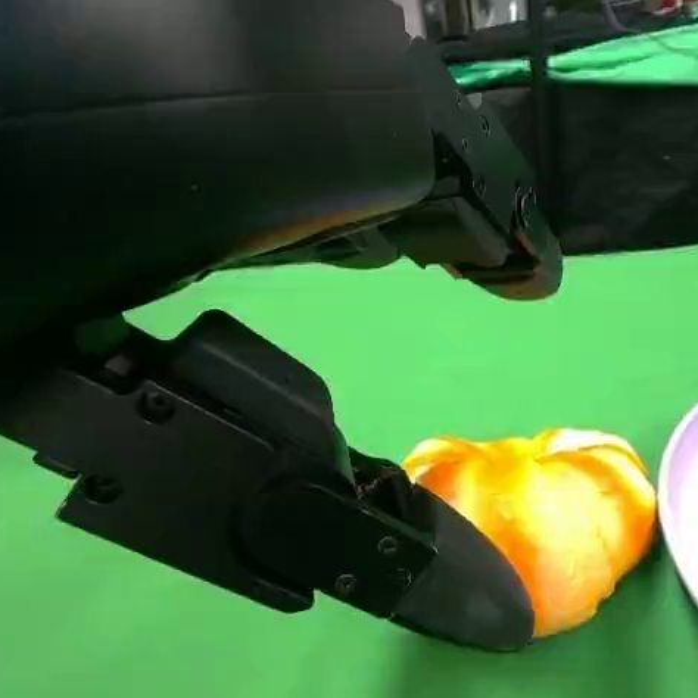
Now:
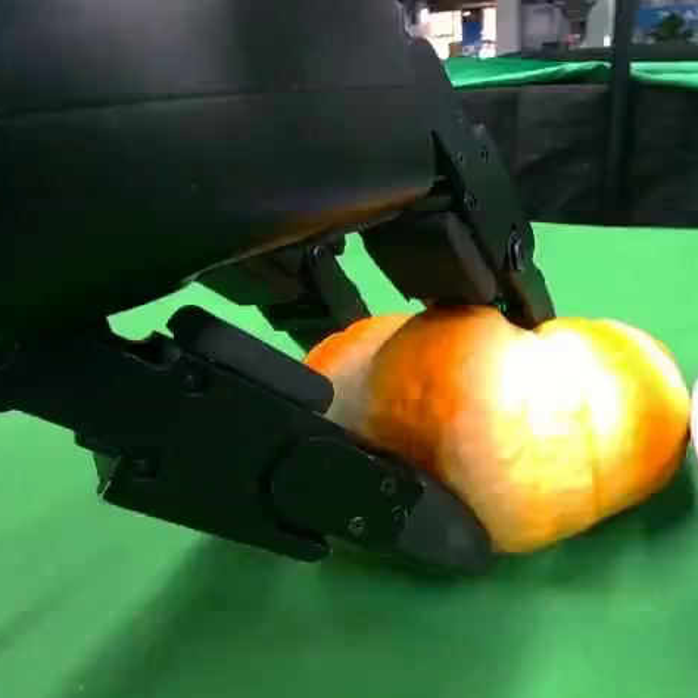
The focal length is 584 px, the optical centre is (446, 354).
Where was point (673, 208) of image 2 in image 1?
[604, 193]
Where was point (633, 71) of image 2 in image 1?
[551, 71]
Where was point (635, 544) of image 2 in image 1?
[642, 594]
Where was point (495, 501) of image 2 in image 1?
[561, 605]
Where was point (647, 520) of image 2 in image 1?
[646, 573]
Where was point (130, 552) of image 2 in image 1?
[304, 665]
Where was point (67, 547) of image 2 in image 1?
[255, 669]
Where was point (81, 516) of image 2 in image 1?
[251, 641]
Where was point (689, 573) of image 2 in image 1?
[679, 611]
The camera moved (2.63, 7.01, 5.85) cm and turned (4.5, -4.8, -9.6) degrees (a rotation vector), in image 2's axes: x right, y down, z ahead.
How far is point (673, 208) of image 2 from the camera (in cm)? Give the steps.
Match in image 1: (604, 193)
Lens distortion: small
Corrected for the turn = (604, 193) rotated by (-4.5, 4.8, 9.6) degrees = (676, 270)
Disparity in y = 270 - 208 = 62 px
Pixels from centre = 270 - 354 = -84 px
Depth = (focal length · move down - pixels from centre · move ahead) / disparity = (584 · 7.01 - (-84) · 5.85) / 62 = (4093.84 - (-491.4)) / 62 = 4585.24 / 62 = 74.0 cm
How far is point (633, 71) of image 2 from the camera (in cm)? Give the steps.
Match in image 1: (551, 71)
Lens distortion: small
Corrected for the turn = (551, 71) rotated by (-4.5, 4.8, 9.6) degrees = (640, 145)
Disparity in y = 145 - 71 = 74 px
Pixels from centre = 145 - 354 = -209 px
Depth = (focal length · move down - pixels from centre · move ahead) / disparity = (584 · 7.01 - (-209) · 5.85) / 74 = (4093.84 - (-1222.65)) / 74 = 5316.49 / 74 = 71.8 cm
